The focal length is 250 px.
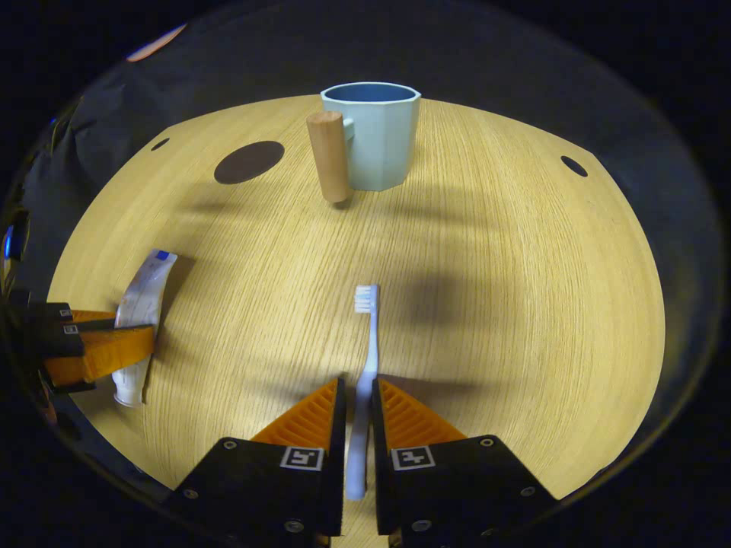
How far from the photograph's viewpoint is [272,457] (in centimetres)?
6.0

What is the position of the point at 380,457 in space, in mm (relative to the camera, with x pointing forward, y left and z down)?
(70, -7, 82)

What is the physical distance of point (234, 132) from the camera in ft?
0.97

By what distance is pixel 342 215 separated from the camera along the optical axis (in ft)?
0.70

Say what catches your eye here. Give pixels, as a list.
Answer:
- pale blue cup [379, 137]
- white toothbrush [372, 358]
- wooden handle [330, 156]

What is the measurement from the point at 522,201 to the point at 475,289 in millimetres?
147

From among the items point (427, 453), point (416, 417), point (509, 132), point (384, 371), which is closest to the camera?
point (427, 453)

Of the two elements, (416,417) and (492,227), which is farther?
(492,227)

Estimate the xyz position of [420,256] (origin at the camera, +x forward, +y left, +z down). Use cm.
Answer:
(19.5, -4.5, -1.6)

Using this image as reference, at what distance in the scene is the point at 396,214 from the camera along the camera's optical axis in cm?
21.4

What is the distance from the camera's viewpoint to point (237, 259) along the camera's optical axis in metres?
0.20

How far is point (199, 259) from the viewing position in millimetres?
197

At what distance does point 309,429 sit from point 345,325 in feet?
0.31

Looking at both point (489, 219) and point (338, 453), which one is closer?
point (338, 453)

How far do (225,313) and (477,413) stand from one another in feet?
0.72

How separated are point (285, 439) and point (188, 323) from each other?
0.16m

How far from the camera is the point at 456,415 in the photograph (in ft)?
0.47

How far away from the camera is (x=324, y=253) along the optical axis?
0.652 ft
